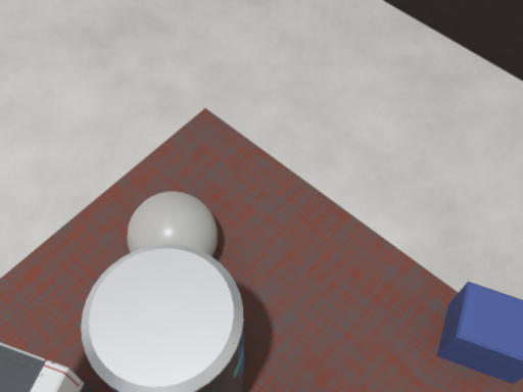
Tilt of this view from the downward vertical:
31 degrees
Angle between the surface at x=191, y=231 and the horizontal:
36 degrees
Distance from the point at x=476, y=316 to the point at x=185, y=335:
17.5 centimetres
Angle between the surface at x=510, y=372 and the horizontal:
90 degrees
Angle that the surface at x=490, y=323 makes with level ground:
0 degrees
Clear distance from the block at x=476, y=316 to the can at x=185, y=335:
11.5 centimetres
